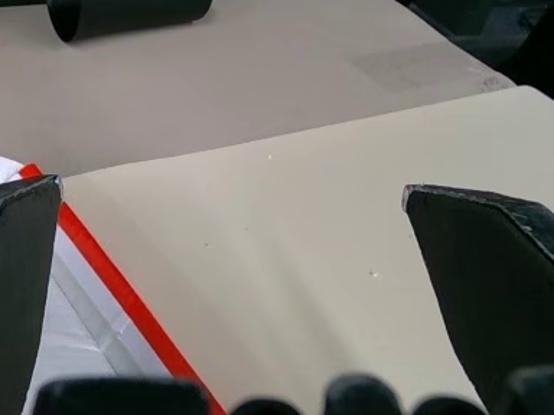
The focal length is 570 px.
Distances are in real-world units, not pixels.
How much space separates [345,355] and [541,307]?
0.520ft

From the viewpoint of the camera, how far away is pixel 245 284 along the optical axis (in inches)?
9.63

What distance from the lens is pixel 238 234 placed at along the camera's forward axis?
0.267m

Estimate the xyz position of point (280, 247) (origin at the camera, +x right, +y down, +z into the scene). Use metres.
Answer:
(0.001, 0.018, 0.266)

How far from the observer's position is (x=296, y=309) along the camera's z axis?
0.787ft

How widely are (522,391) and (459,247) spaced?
1.45 inches

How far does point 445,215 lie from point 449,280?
10 millimetres

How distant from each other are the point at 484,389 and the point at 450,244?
2.2 cm

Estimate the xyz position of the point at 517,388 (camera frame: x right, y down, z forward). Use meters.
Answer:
(0.022, 0.017, 0.057)

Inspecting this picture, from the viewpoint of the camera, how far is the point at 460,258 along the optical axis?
9.1 centimetres

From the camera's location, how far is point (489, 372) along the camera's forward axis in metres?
0.084

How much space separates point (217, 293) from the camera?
0.780 feet

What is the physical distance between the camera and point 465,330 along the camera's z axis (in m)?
0.091

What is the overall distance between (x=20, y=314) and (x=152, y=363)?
0.125 meters

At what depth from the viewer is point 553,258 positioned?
0.240 ft

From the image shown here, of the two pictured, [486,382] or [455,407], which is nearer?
[455,407]

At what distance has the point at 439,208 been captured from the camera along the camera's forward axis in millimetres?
98

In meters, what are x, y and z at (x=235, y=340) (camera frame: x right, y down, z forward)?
(-0.016, 0.051, 0.222)
